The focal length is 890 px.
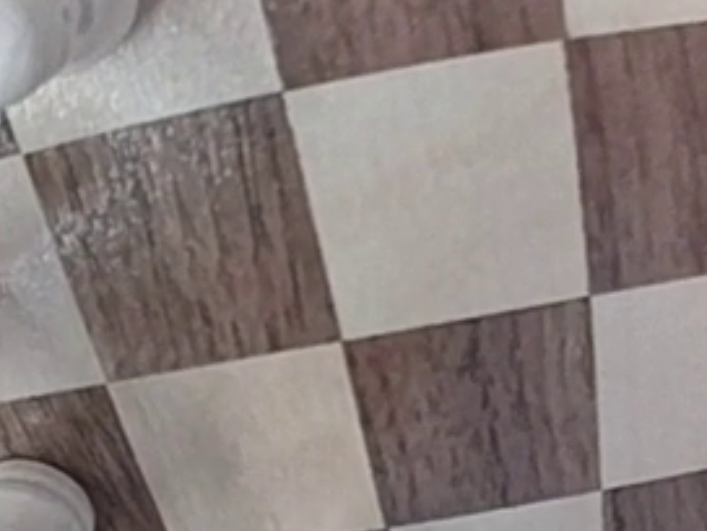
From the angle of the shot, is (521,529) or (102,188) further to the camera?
(521,529)

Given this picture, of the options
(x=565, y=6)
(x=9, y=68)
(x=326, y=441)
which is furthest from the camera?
(x=326, y=441)

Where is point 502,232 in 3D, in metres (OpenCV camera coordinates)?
(0.017, -0.004, 0.099)

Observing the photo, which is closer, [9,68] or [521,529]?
[9,68]

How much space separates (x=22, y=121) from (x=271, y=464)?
5.3cm

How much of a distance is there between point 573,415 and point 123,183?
62 mm

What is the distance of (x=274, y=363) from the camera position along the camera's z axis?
10.6 cm

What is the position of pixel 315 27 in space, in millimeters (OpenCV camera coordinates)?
(-4, -24, 88)

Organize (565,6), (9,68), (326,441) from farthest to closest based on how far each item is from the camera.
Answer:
1. (326,441)
2. (565,6)
3. (9,68)

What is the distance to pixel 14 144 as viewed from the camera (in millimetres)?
93

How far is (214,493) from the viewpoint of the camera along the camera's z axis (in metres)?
0.115

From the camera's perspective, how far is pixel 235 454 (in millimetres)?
112

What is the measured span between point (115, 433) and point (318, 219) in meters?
0.039

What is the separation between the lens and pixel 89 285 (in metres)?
0.101

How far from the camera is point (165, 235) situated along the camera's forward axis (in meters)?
0.098

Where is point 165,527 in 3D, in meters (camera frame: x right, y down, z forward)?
(-0.026, 0.036, 0.117)

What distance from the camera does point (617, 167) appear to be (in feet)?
0.314

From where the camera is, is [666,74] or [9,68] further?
[666,74]

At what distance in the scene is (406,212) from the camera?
0.320 ft

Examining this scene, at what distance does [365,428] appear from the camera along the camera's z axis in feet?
0.363

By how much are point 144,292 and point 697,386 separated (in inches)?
2.77

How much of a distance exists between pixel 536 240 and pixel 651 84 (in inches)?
0.86
